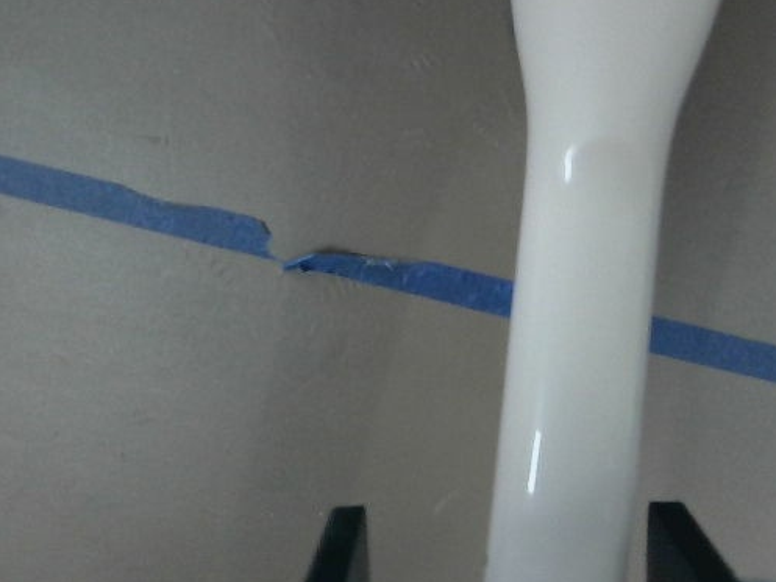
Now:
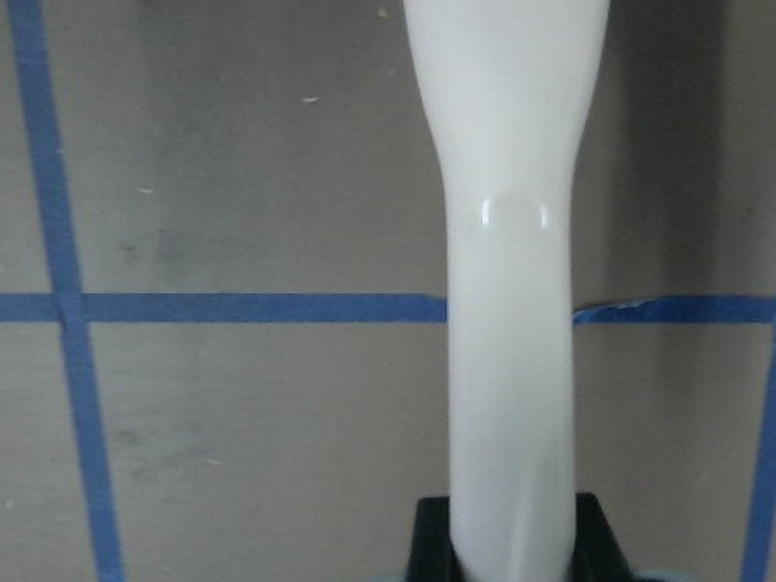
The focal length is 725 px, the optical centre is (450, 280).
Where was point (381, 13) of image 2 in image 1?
out of view
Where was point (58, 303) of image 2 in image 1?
out of view
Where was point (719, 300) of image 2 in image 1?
[494, 283]
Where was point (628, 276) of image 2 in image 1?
[384, 225]
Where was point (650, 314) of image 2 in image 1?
[405, 280]
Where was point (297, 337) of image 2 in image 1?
out of view
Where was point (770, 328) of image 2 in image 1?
hidden
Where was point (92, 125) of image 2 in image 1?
out of view
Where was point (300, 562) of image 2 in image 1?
out of view
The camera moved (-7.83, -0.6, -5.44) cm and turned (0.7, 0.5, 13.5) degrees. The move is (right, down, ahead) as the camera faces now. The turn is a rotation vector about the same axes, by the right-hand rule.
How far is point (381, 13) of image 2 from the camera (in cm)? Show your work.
Match in image 1: out of view, so can't triangulate
Estimated depth ≈ 21.2 cm
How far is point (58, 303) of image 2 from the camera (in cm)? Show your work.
Match in image 1: out of view, so can't triangulate
Estimated depth ≈ 23.4 cm
